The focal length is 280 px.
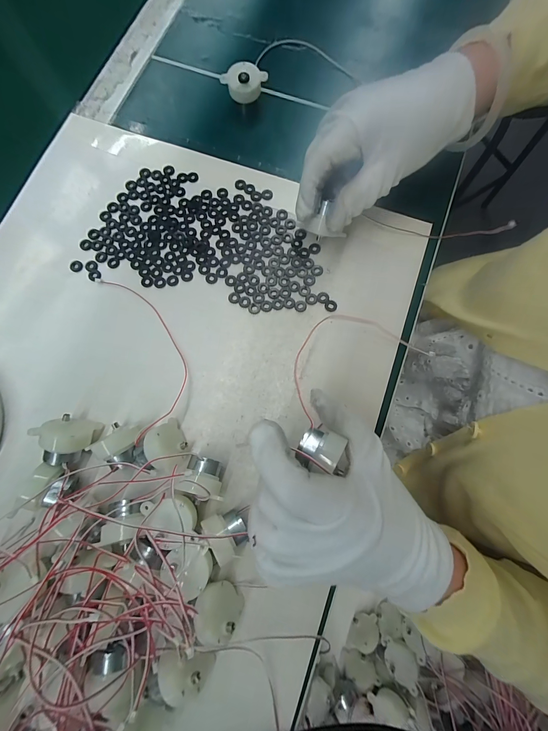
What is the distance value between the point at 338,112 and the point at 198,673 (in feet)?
1.279

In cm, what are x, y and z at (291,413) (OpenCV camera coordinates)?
(1.4, 3.9, 23.1)

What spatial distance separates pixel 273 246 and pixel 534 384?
0.223 meters

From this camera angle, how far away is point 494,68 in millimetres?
201

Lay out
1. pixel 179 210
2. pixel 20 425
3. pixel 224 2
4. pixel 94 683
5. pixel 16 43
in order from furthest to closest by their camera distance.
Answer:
pixel 16 43
pixel 224 2
pixel 179 210
pixel 20 425
pixel 94 683

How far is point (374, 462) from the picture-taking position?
175 millimetres

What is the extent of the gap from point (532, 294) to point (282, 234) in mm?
195

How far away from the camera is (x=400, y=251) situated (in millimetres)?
263

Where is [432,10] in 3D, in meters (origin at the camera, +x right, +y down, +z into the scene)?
(0.183, -0.412, 0.329)

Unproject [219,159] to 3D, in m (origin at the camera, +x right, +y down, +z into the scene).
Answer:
(-0.054, -0.205, 0.282)

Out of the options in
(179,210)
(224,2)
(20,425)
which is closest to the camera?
(20,425)

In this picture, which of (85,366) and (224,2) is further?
(224,2)

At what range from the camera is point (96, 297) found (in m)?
0.253

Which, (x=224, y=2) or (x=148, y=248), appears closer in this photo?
(x=148, y=248)

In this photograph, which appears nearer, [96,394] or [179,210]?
[96,394]

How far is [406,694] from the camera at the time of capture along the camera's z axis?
281 millimetres

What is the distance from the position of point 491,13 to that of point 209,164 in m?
0.380

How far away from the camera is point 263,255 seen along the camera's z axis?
0.261m

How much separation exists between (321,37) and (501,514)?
489 millimetres

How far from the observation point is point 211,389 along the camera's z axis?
0.779 feet

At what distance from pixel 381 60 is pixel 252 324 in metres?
0.337

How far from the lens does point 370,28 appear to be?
317 millimetres

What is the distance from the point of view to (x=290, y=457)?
0.150m
